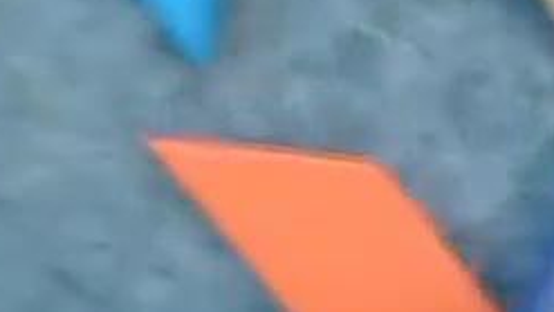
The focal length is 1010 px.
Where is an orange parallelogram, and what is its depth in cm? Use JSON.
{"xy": [326, 227], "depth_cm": 15.3}
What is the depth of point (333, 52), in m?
0.155
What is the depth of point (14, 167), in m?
0.166
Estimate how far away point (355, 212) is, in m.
0.152
